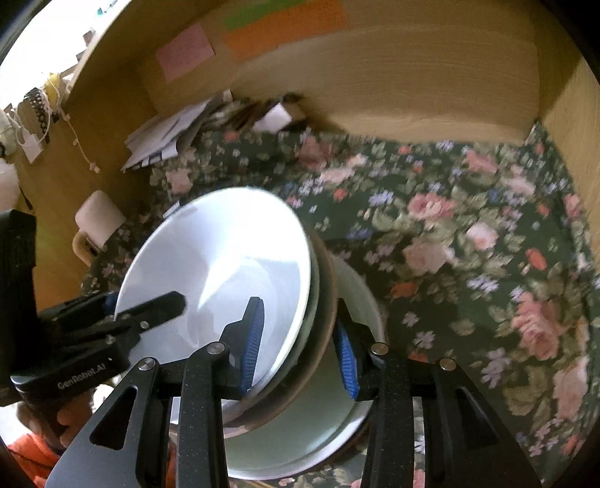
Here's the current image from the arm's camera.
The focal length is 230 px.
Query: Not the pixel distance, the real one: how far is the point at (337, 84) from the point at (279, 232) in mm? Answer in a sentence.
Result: A string stretched from the point at (337, 84) to the point at (279, 232) would measure 298 millimeters.
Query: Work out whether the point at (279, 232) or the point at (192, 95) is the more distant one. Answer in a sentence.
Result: Between the point at (279, 232) and the point at (192, 95), the one lying at greater depth is the point at (192, 95).
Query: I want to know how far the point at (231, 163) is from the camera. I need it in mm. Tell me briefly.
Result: The point at (231, 163) sits 322 millimeters from the camera.
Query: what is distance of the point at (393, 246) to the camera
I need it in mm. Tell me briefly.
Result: The point at (393, 246) is at a depth of 194 millimeters.
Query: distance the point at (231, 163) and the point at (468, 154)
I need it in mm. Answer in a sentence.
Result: The distance of the point at (231, 163) from the point at (468, 154) is about 359 millimeters.
